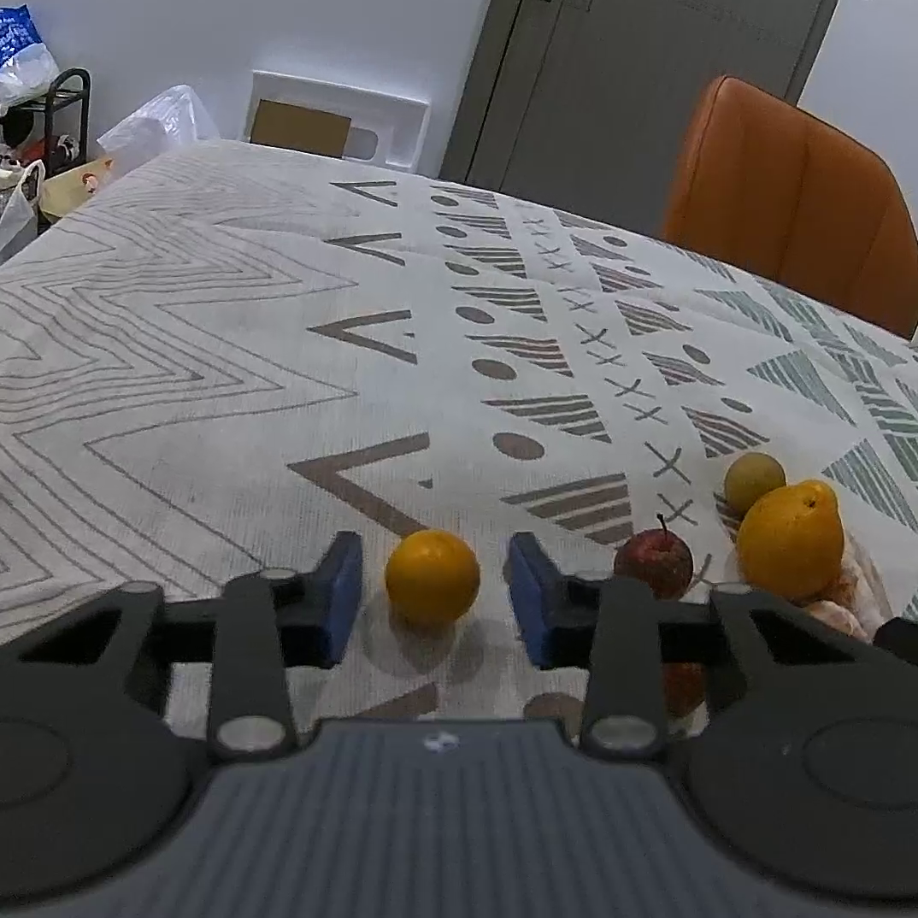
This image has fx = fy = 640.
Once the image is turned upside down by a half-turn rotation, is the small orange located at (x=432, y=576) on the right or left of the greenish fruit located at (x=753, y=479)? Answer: right
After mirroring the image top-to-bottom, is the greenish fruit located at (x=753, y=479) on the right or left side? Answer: right
